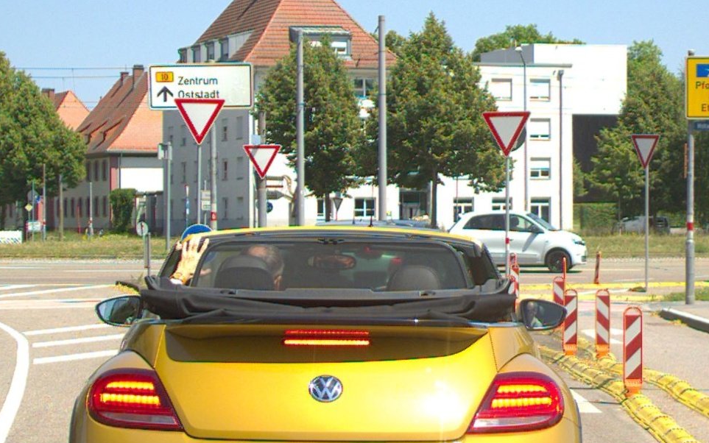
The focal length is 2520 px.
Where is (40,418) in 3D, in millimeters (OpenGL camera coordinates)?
(-2318, -1446, -18660)

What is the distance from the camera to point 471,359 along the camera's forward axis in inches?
329

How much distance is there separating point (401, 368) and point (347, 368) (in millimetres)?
178

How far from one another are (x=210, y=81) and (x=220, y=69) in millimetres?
270

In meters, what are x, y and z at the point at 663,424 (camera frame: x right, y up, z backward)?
(2.22, -1.45, -18.06)

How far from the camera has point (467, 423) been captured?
884cm

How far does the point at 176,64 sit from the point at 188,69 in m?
0.22

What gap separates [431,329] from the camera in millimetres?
8509

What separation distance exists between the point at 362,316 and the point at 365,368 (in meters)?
0.30

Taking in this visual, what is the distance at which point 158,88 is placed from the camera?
44256 millimetres

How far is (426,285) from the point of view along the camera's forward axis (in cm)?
956

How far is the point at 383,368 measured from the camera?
8307mm

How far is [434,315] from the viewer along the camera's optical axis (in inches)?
334

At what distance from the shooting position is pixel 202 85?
146 ft

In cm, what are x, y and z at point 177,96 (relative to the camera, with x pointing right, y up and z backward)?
(-313, 219, -4449)

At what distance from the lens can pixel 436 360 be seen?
8.36m
